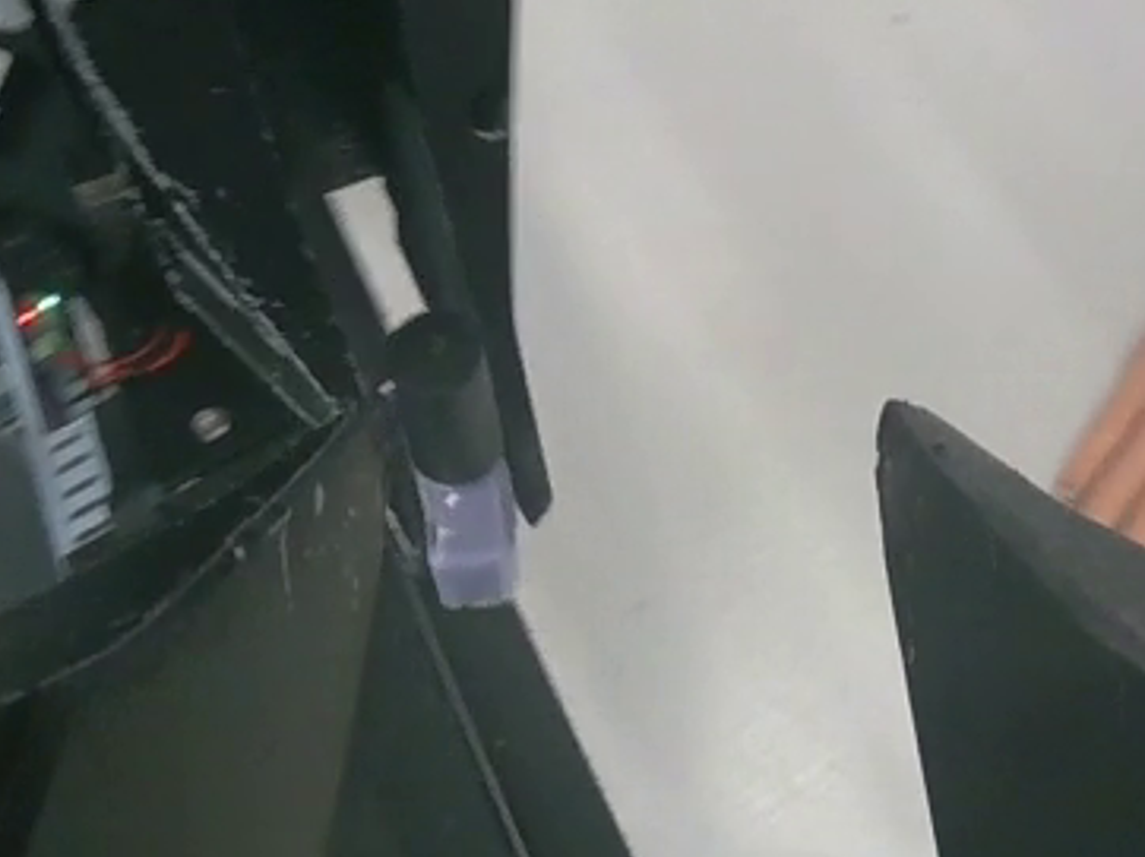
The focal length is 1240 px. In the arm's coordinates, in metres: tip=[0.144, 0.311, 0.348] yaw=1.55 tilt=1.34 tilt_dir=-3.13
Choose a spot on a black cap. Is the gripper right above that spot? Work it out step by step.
Black cap: pixel (444, 403)
Where the gripper would land: (768, 742)
Error right in the picture ≈ -0.035 m
Error up in the picture ≈ 0.019 m
Picture right, in the arm's axes = (cos(yaw), sin(yaw)) = (cos(1.55), sin(1.55)) = (0.021, 1.000)
Picture up, in the arm's axes = (-sin(yaw), cos(yaw)) = (-1.000, 0.021)
Move = error right × picture right + error up × picture up = -0.035 × (0.021, 1.000) + 0.019 × (-1.000, 0.021) = (-0.020, -0.035) m
New position = tip + move = (0.144, 0.311) + (-0.020, -0.035) = (0.124, 0.276) m
Distance to move = √((-0.020)² + (-0.035)²) = 0.040 m
Lined up (within 0.02 m)? 0.040 ≥ 0.02, so no
